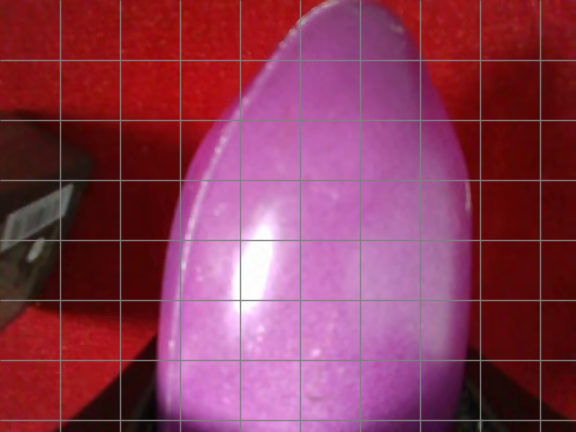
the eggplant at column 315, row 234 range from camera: 6.9 centimetres.
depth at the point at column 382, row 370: 7.1 centimetres.
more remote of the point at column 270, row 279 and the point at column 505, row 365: The point at column 505, row 365.
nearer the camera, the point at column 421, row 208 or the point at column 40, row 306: The point at column 421, row 208.
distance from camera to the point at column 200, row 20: 15.8 centimetres.
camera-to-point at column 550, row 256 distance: 16.8 centimetres.
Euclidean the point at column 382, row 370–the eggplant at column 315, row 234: 2.0 centimetres.
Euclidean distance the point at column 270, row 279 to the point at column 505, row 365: 13.9 centimetres.
